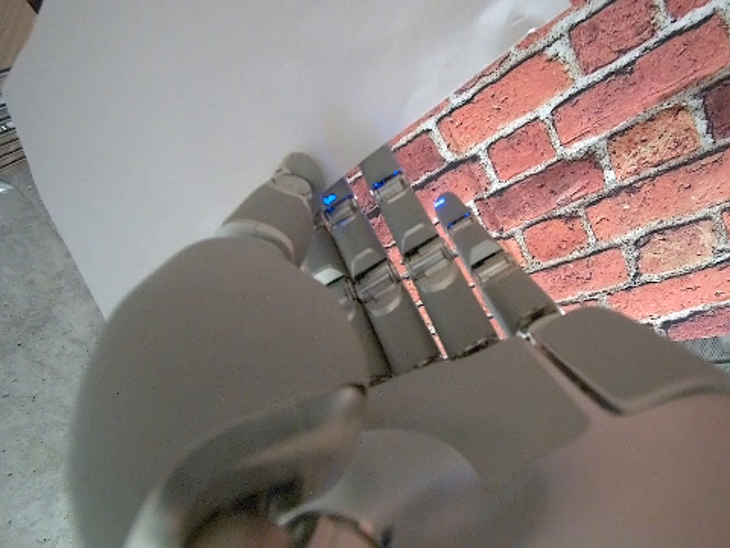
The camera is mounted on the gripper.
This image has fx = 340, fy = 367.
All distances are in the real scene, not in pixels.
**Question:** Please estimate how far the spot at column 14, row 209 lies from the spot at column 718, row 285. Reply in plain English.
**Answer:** About 132.3 centimeters.

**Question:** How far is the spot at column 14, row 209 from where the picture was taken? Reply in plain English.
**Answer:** Looks like 82.4 centimeters.

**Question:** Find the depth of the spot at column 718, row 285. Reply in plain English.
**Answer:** About 42.1 centimeters.

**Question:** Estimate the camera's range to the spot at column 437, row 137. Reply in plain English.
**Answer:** It's roughly 52.9 centimeters from the lens.

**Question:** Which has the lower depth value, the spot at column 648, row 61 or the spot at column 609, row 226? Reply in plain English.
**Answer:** The spot at column 648, row 61 is closer.

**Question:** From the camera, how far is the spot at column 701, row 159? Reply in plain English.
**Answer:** It's about 37.5 centimeters away.

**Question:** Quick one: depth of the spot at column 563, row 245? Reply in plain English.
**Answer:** Its depth is about 50.1 centimeters.

